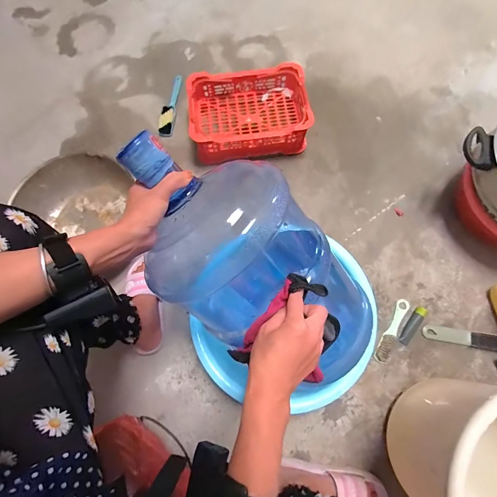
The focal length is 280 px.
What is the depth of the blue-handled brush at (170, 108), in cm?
87.8
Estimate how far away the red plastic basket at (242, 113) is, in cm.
79.8
